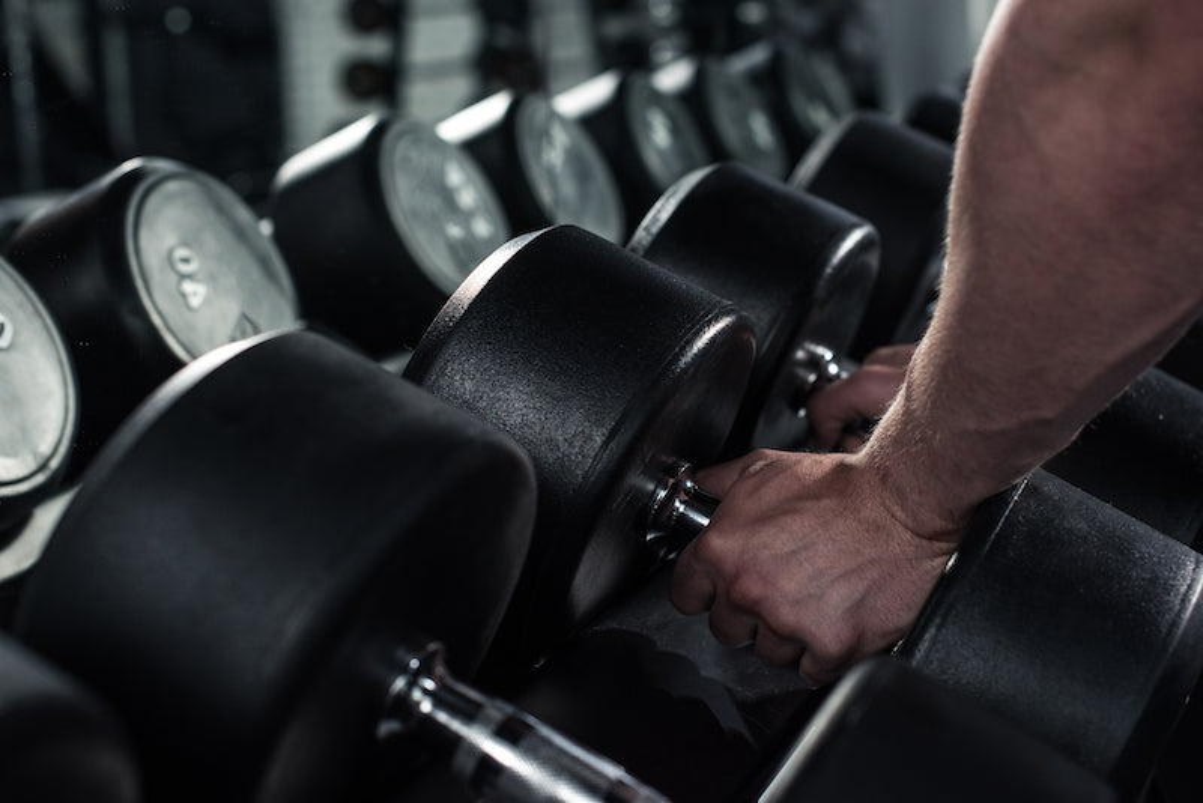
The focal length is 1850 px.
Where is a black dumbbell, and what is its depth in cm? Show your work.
Position in the image: (588, 408)
Edge pixels: (582, 230), (594, 612)
Apparent size = √((594 - 582)² + (612 - 230)²) = 382 px
True size ≈ 16.3 cm
Distance = focal length · true size / apparent size = 1850 · 16.3 / 382 = 78.9 cm
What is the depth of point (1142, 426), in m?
0.930
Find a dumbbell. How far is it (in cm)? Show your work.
Position in the image: (770, 283)
Edge pixels: (719, 166), (803, 439)
Apparent size = √((803 - 719)² + (439 - 166)²) = 286 px
True size ≈ 15.1 cm
Distance = focal length · true size / apparent size = 1850 · 15.1 / 286 = 97.7 cm
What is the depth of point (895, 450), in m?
0.807
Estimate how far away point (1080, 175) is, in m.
0.673
